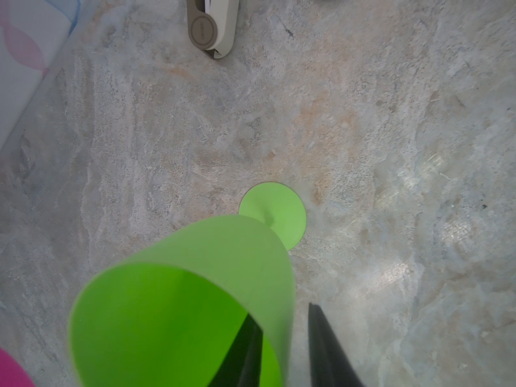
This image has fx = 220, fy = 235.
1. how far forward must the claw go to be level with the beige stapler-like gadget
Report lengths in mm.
About 166 millimetres.
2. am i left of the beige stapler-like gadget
No.
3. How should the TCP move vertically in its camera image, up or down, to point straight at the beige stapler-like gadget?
Up.
